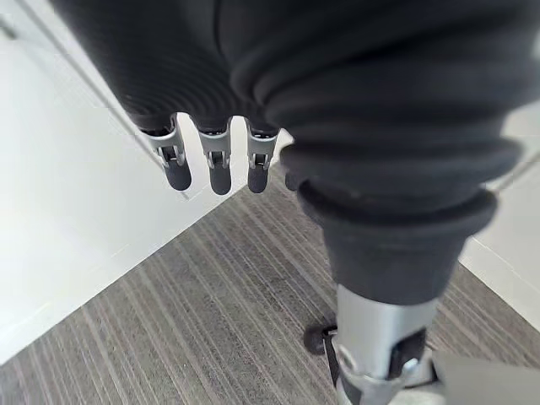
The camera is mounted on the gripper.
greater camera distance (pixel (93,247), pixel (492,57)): pixel (93,247)
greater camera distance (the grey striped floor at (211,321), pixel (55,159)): the grey striped floor at (211,321)
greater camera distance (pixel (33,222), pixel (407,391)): pixel (33,222)
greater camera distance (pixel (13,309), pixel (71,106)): pixel (13,309)
